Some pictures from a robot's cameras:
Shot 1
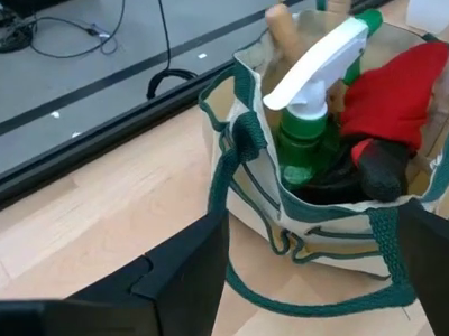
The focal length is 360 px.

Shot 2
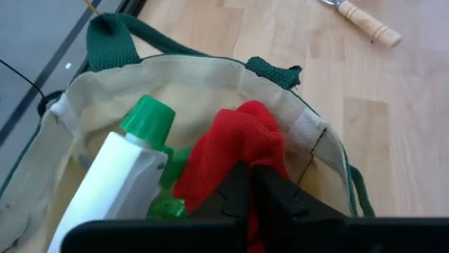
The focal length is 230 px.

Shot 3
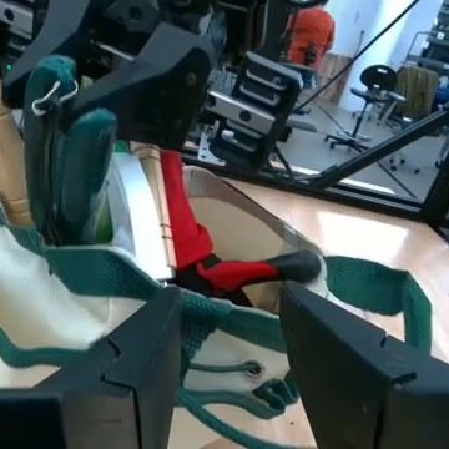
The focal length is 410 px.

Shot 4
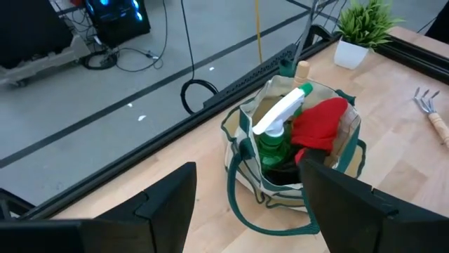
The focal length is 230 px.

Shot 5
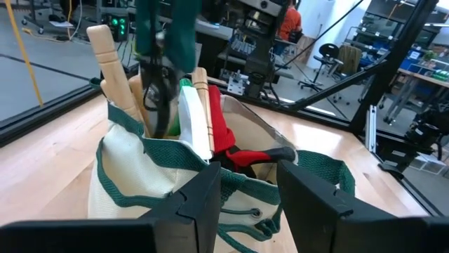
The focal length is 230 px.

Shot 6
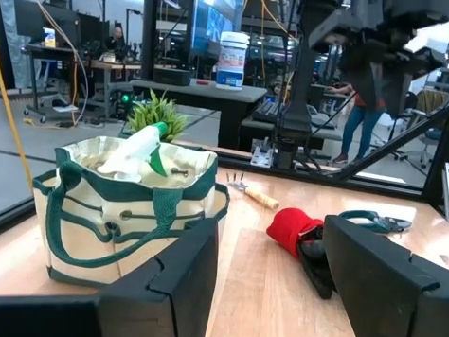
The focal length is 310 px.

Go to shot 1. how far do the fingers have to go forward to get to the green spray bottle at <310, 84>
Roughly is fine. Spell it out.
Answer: Thirteen centimetres.
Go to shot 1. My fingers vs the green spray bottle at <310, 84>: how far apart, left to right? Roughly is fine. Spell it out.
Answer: Right: one centimetre.
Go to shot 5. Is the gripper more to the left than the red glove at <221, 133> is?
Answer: No.
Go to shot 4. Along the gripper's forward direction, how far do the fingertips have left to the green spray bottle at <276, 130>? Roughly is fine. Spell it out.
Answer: Eighteen centimetres.
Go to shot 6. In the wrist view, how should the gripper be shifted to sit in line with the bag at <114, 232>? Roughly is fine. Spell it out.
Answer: Left: twelve centimetres and down: eight centimetres.
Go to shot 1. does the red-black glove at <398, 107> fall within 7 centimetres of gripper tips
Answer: No.
